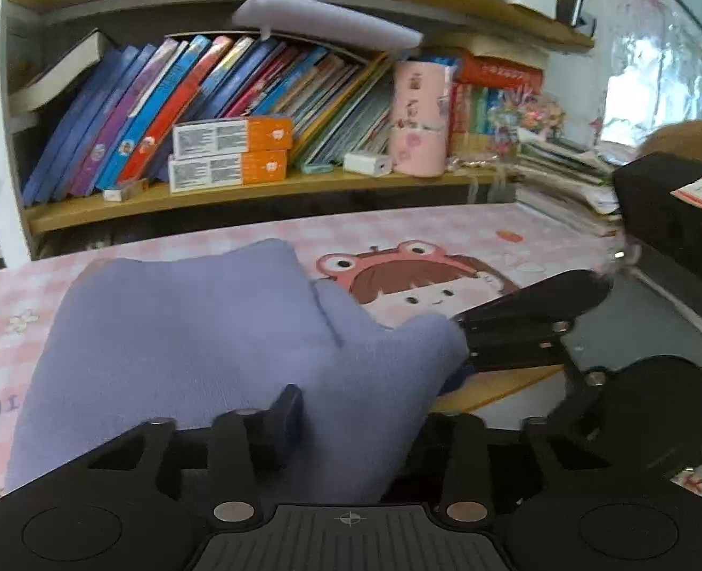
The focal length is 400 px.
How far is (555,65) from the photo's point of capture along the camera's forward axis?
63.7 cm

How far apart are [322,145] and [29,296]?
1.379 ft

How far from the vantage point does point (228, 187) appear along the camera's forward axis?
456 mm

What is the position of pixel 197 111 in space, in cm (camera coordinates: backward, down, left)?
(-45.3, -22.7, 19.8)

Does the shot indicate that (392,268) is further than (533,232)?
No

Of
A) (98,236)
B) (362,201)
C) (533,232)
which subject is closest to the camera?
(98,236)

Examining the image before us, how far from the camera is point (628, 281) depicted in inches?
5.83

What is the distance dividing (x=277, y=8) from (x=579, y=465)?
45.1cm

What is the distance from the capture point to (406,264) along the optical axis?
0.386 m

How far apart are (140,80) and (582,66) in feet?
2.507

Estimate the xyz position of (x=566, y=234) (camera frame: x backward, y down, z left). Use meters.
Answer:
(-0.504, -0.075, -0.306)

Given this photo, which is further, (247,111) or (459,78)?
(459,78)

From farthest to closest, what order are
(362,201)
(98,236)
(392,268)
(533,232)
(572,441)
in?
(362,201)
(533,232)
(98,236)
(392,268)
(572,441)

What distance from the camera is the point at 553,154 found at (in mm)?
532

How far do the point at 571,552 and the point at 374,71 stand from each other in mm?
584

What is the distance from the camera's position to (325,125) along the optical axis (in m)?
0.528

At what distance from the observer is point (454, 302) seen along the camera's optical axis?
1.079 ft

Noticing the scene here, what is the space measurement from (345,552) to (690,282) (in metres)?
0.162

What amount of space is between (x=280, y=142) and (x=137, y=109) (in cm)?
19.4

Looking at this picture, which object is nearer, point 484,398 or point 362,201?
point 484,398

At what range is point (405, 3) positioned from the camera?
504mm

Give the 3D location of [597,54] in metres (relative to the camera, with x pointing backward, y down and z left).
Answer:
(-0.563, -0.453, -0.476)

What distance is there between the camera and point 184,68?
16.42 inches
